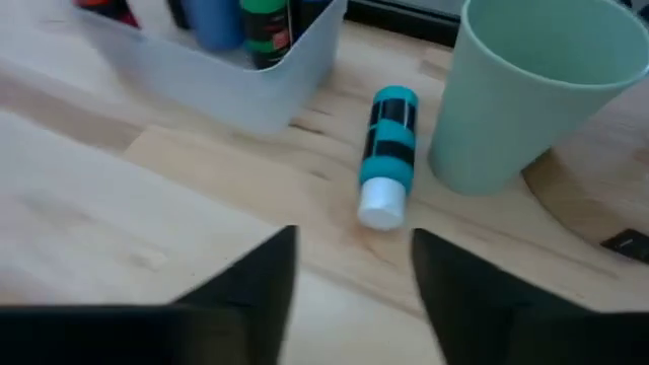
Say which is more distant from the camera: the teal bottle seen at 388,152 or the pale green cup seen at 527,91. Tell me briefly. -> It would be the teal bottle.
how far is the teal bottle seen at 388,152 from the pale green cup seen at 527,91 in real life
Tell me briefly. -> Just about 7.9 cm.
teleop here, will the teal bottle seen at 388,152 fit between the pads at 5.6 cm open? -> Yes
